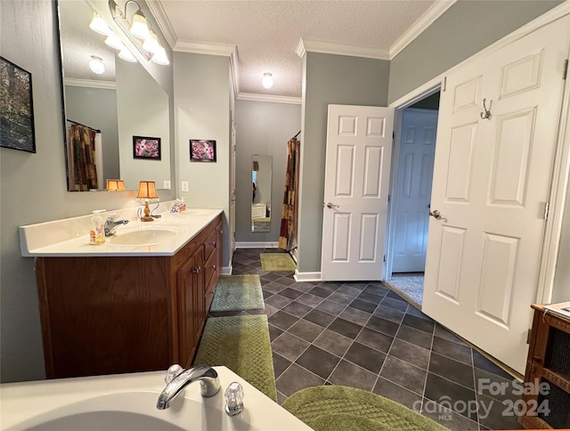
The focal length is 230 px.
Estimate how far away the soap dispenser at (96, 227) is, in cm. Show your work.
Edge pixels: (97, 211), (97, 244)
True span ≈ 16.9 cm
Apparent span = 244 - 211 = 33 px
Distance from the camera = focal length × true span / apparent span = 230 × 16.9 / 33 = 117.8 cm
